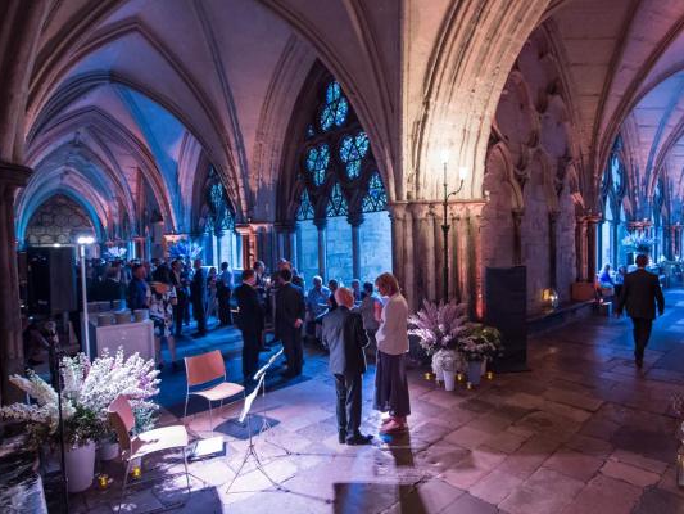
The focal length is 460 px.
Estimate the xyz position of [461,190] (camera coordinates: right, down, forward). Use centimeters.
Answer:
(197, -108, 735)

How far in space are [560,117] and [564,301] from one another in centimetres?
438

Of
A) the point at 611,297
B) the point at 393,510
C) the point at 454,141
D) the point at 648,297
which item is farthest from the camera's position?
the point at 611,297

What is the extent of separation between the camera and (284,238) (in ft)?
40.3

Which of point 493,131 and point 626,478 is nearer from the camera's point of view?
point 626,478

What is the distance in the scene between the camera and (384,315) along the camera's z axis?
14.5ft

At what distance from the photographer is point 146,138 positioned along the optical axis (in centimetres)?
1551

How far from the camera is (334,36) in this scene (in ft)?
24.6

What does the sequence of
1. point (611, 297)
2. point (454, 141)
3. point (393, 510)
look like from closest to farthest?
point (393, 510)
point (454, 141)
point (611, 297)

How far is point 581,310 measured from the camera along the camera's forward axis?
10440 millimetres

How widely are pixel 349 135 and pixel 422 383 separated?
6.58m

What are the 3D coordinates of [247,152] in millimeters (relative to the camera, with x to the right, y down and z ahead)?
(-2335, -2620, 11709)

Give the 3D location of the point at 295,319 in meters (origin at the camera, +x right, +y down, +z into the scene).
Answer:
(-0.63, 0.87, 6.51)

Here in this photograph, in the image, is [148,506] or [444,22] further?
[444,22]

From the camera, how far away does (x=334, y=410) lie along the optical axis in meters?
5.22

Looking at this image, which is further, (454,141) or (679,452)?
(454,141)

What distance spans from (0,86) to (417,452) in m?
5.17

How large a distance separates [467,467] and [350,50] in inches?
250

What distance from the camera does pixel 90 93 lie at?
1359cm

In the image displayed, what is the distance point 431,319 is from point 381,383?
5.91ft

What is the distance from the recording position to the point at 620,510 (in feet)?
9.93

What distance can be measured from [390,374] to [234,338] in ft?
18.3

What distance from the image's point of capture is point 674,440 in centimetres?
397
